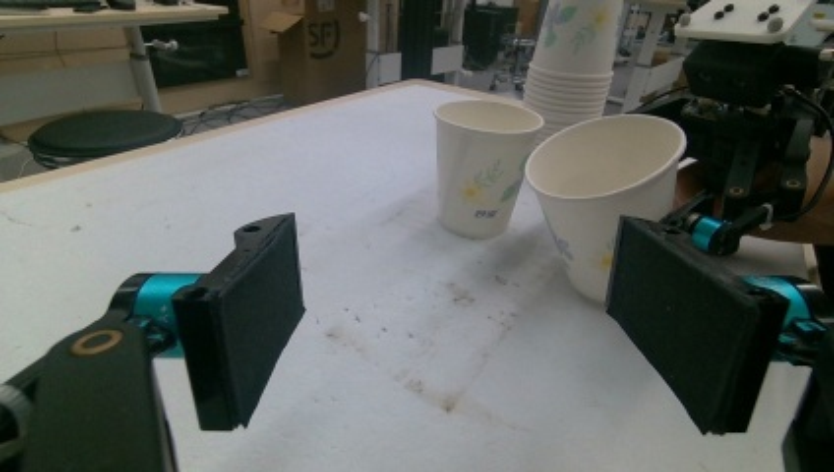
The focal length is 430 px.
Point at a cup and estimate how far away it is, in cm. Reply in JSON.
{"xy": [478, 199], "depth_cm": 28.2}
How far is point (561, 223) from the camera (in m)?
0.216
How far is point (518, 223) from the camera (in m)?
0.325
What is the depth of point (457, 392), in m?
0.189
